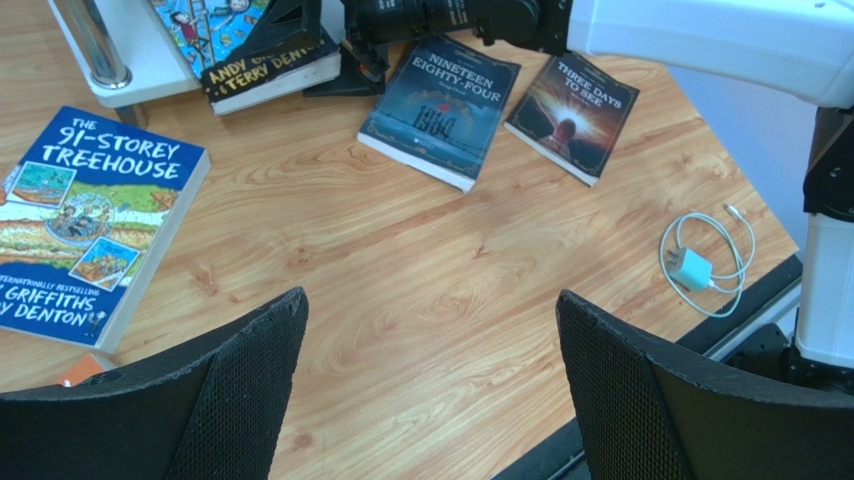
[request] With respect to the blue Treehouse book at 90,221, where is the navy book at 442,110 in depth from the camera: farther or closer?
A: farther
B: closer
[reply] A: farther
[request] Pretend the robot grabs the blue Treehouse book at 90,221 and brings it to the navy book at 442,110. Does the gripper carry it left or right in the frame?
A: left
B: right
[reply] B: right
